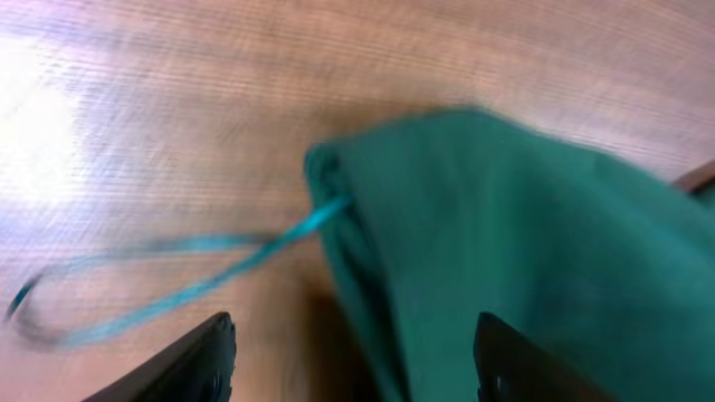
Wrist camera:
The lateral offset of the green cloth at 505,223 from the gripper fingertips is 6.9cm to the right.
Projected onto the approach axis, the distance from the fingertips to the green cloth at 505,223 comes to 7.6cm.
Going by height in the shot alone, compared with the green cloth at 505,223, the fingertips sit lower.
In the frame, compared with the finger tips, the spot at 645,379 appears lower.
